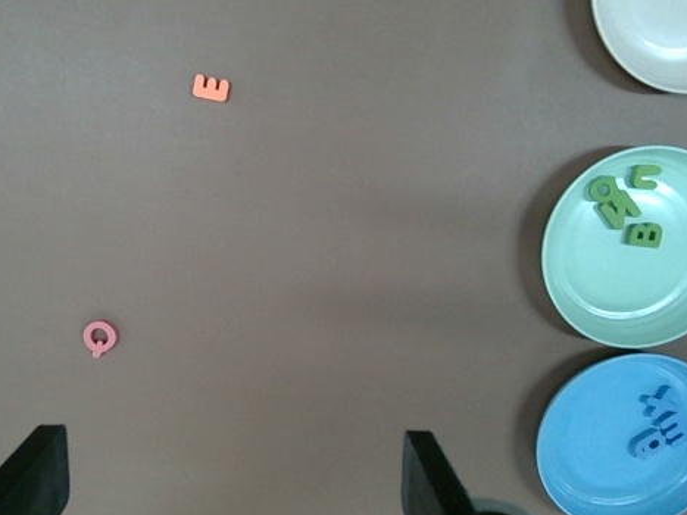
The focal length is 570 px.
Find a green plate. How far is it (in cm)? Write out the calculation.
Position in the image: (665, 287)
Edge pixels: (639, 147), (639, 347)
Apparent size = 347 - 147 = 200 px
Physical size ≈ 20.0 cm
Depth = focal length × physical size / apparent size = 570 × 20.0 / 200 = 57.0 cm
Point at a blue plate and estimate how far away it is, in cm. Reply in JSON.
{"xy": [600, 450], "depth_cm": 59.7}
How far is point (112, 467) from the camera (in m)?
0.605
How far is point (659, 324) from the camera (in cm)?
57.0
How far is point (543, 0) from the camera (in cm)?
52.7
